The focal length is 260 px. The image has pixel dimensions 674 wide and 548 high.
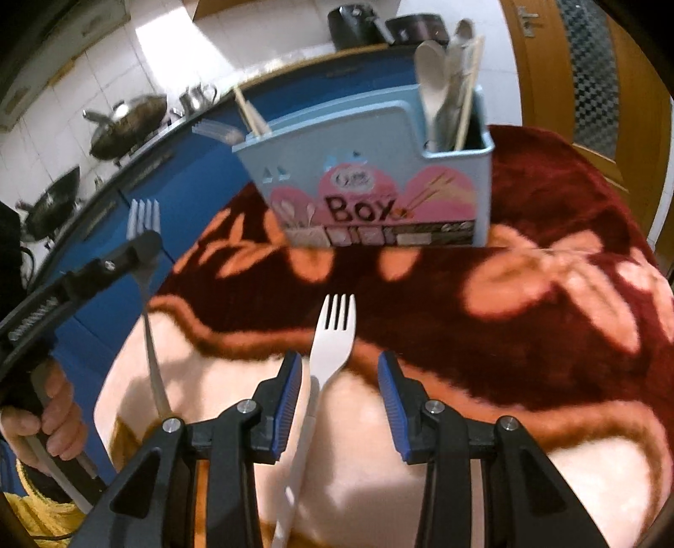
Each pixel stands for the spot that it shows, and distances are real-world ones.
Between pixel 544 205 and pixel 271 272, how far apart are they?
26.9cm

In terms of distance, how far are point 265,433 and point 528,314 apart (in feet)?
0.493

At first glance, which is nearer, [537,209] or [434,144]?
[434,144]

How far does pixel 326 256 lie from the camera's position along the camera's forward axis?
218mm

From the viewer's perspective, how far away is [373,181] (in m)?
0.160

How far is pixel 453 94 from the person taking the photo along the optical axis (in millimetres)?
126

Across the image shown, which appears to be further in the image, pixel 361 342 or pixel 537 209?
pixel 537 209

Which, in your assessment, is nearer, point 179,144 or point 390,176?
point 390,176

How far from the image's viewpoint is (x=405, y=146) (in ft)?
0.435

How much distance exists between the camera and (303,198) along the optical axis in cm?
19.1

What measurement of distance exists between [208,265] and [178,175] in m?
0.444

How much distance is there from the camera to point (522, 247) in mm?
176

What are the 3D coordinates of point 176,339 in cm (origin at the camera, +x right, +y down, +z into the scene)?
(-16.0, 4.6, 21.7)

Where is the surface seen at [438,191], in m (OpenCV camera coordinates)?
(0.066, -0.067, 0.152)

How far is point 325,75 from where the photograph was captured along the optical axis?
58.7 cm

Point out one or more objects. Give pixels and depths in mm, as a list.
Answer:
- white plastic fork (332,337): 158 mm
- metal fork (143,280): 133 mm
- blanket-covered counter (547,295): 126 mm
- light blue utensil box (379,185): 161 mm

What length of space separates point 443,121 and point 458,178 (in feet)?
0.169

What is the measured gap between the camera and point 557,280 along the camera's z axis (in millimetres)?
128
